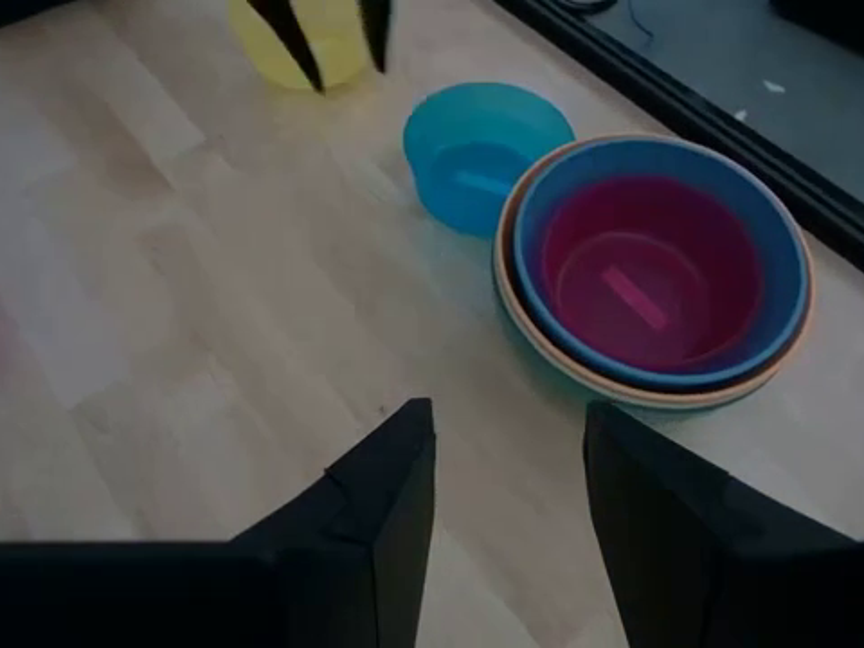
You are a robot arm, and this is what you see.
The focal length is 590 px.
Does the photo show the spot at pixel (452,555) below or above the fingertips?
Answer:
Below
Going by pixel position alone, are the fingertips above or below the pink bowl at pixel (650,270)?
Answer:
Below
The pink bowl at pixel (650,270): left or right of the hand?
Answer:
Right
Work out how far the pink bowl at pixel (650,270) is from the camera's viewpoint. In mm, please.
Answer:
375 mm
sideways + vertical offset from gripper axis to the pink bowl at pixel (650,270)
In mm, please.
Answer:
Right by 121 mm; down by 43 mm
